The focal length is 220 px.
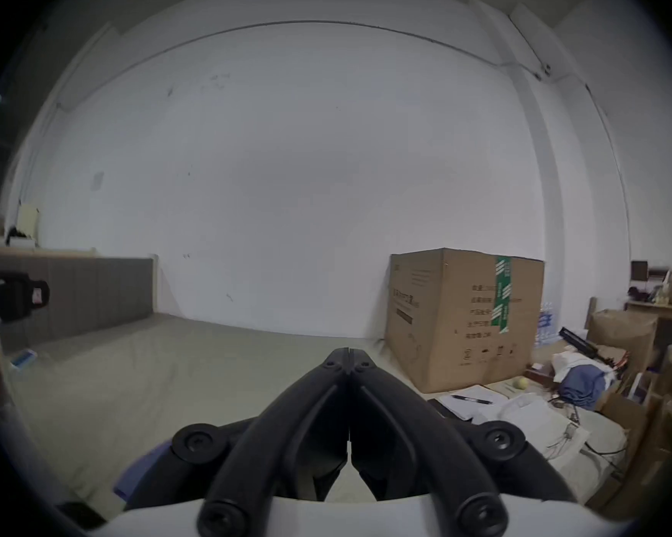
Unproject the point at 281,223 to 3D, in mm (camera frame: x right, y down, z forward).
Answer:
(-312, -254, 1202)

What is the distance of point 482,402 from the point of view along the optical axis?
1.604 ft

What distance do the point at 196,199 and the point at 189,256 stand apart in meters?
0.363

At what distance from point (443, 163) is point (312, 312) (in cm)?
127.0

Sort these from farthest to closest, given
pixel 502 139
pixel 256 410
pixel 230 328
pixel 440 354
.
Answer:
pixel 502 139, pixel 230 328, pixel 440 354, pixel 256 410

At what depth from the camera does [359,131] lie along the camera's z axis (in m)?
1.203

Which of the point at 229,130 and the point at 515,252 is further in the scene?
the point at 515,252

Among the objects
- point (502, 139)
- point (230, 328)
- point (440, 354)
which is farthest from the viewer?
point (502, 139)

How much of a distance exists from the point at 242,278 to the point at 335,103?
1279 millimetres

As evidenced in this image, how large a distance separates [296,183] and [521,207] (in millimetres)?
1720

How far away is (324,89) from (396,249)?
1.226 m

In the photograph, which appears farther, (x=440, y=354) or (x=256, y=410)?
(x=440, y=354)

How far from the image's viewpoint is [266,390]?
59.5cm

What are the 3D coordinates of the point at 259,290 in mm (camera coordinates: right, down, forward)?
(-437, 126, 1202)

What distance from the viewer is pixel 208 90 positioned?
3.778ft

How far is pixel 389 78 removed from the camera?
47.08 inches

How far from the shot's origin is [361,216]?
1220mm

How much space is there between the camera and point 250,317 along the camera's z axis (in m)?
1.200

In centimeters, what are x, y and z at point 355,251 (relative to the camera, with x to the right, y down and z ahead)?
(11.0, -9.4, 122.4)

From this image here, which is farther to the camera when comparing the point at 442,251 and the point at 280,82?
the point at 280,82

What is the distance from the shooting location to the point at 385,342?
1153mm

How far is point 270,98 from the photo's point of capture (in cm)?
117.6

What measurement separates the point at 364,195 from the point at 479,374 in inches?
42.29
